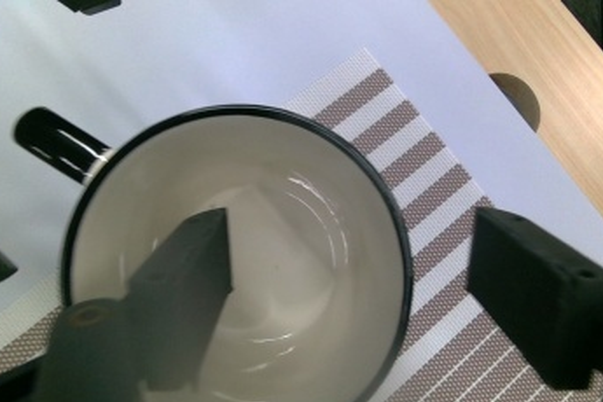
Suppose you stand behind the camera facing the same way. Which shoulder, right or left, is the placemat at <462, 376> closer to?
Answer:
right
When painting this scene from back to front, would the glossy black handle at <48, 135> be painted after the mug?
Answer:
yes
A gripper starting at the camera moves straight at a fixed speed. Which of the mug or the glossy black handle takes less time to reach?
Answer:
the glossy black handle
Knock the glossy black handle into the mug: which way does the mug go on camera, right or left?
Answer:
right
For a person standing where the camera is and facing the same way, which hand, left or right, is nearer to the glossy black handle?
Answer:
left
